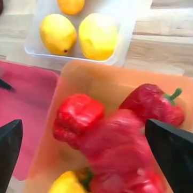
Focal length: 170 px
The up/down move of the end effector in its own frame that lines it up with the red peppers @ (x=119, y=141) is 2.2 inches down.
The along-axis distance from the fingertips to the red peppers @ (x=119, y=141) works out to 2.5 inches.
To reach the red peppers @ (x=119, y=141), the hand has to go right.
